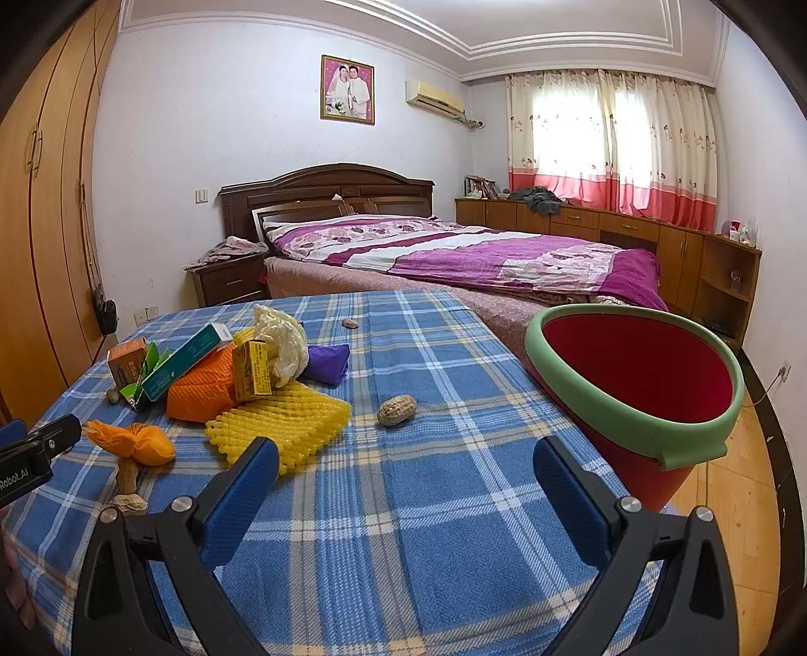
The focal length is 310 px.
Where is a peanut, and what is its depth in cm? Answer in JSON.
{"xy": [397, 410], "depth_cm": 20.1}
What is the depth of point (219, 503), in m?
0.066
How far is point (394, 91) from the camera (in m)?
2.230
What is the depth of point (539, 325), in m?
0.274
